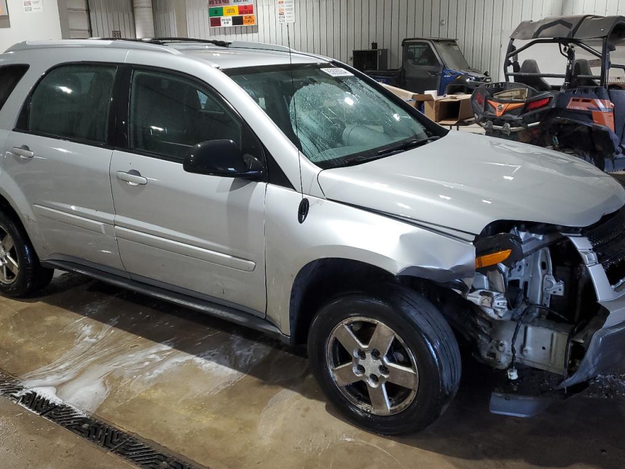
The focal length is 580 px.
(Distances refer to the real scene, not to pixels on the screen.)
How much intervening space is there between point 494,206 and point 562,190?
42 centimetres

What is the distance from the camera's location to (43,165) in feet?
10.6

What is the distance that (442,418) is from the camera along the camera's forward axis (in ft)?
8.45

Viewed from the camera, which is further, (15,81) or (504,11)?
(504,11)

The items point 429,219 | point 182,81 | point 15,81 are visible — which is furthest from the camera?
point 15,81

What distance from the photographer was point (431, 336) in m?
2.22

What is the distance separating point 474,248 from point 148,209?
1.59m

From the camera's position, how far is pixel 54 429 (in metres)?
2.55

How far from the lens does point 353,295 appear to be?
235cm

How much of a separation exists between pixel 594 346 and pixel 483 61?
12.7 meters

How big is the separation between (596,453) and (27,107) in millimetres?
3393

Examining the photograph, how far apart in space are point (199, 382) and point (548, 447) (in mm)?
1603

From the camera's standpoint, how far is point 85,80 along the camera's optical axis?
3.14m

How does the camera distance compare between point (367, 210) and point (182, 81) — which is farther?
point (182, 81)

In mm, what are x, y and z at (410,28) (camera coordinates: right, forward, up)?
(2437, 14442, 5114)

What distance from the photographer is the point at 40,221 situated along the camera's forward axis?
338cm

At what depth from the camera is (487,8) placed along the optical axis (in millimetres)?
13275

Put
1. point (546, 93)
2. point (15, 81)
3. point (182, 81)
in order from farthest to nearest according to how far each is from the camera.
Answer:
point (546, 93)
point (15, 81)
point (182, 81)

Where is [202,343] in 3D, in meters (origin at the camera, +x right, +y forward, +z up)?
(-0.61, 3.25, -0.61)

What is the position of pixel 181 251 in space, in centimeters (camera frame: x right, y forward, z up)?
(-63, 282, -8)

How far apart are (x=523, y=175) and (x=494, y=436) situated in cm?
111

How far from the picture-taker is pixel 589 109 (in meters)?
5.78

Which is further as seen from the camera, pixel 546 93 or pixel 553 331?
pixel 546 93
